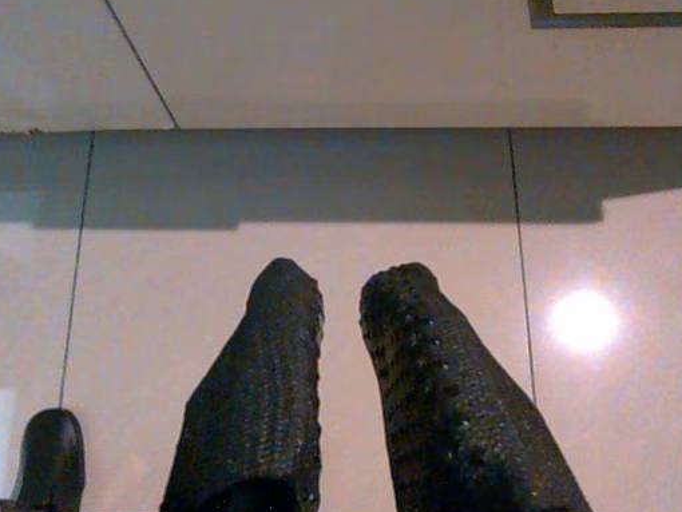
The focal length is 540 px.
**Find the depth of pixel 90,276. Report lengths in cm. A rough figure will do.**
approximately 68 cm

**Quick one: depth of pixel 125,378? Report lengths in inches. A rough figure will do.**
approximately 25 in

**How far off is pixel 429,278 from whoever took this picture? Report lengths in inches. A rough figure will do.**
approximately 4 in

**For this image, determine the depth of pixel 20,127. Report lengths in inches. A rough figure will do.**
approximately 26 in

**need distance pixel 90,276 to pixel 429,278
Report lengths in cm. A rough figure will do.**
approximately 68 cm

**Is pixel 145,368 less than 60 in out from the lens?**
yes

